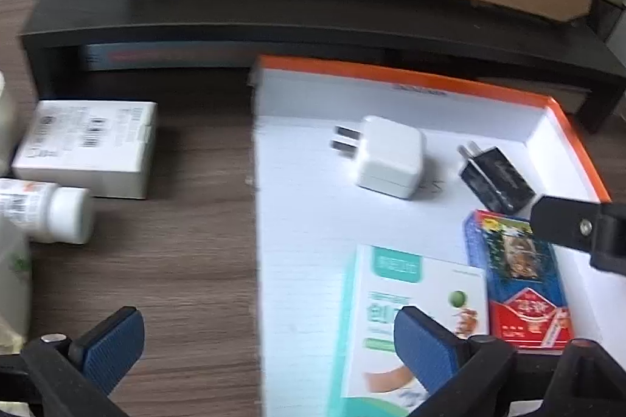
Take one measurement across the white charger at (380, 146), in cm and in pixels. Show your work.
True size: about 4.5 cm
Edges: (368, 188), (388, 119)
Size in the image = sqrt((388 - 368)^2 + (188 - 119)^2) = 72 px
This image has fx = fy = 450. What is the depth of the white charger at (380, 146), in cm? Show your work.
Distance = focal length * true size / size in the image = 450 * 4.5 / 72 = 28.1 cm
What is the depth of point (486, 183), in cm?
26.7
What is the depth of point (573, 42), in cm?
31.0
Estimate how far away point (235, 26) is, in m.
0.24
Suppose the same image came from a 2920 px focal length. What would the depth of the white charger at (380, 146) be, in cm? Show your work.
Distance = focal length * true size / size in the image = 2920 * 4.5 / 72 = 182.5 cm
